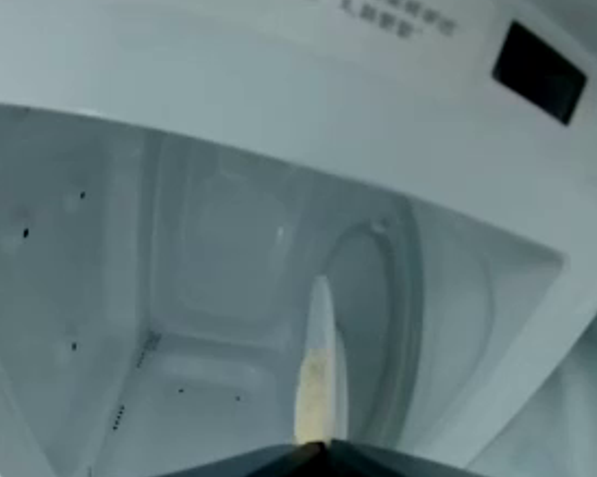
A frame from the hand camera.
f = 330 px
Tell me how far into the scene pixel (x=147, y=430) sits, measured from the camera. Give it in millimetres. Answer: 254
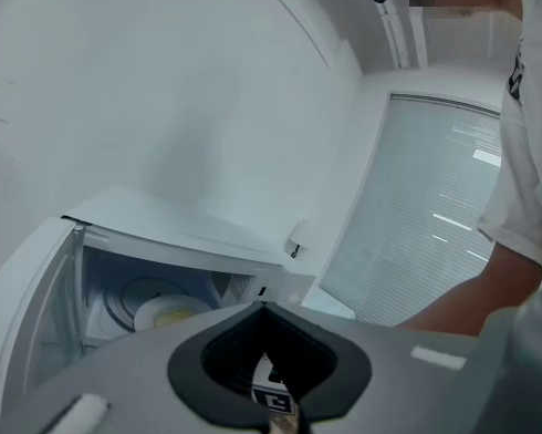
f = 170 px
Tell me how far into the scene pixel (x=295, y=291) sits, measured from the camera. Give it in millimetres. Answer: 332
